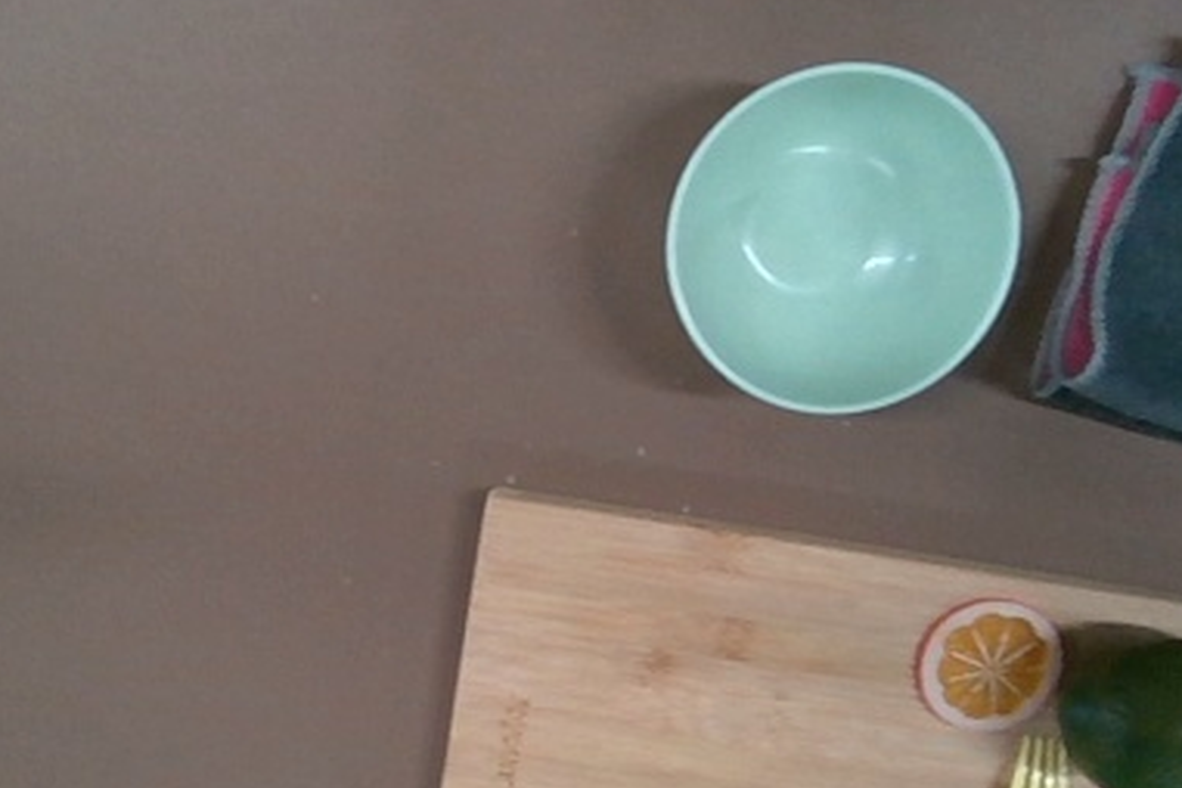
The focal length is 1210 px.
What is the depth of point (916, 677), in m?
0.495
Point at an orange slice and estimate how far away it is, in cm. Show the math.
Pixel: (991, 653)
Endpoints: (916, 665), (1059, 665)
Size in pixels = 1059 - 916 = 143 px
Physical size ≈ 5.7 cm
Depth = focal length · physical size / size in pixels = 1210 · 5.7 / 143 = 48.2 cm
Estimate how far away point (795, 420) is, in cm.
48.6
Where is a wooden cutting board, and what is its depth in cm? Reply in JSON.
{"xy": [687, 715], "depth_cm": 50.8}
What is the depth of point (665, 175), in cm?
46.3
